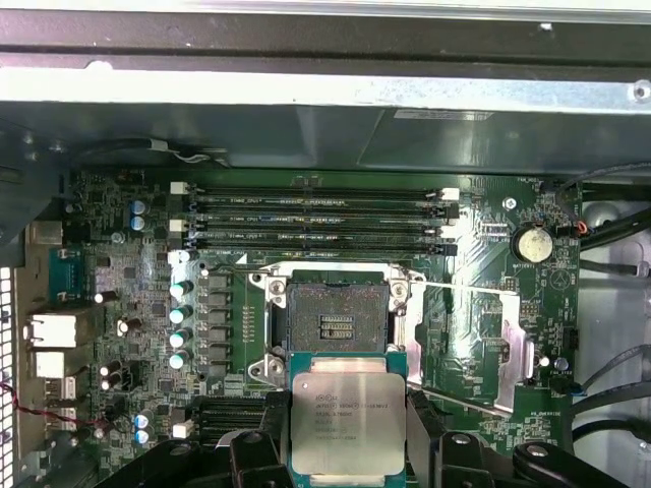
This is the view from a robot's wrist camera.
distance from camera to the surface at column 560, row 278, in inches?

Roughly 9.3 in.

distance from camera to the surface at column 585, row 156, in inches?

Roughly 7.1 in.

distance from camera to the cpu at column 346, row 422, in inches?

Roughly 5.9 in.

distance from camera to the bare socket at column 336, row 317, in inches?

Roughly 9.2 in.

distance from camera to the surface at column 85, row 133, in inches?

Roughly 6.3 in.

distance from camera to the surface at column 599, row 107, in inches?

Roughly 3.4 in.

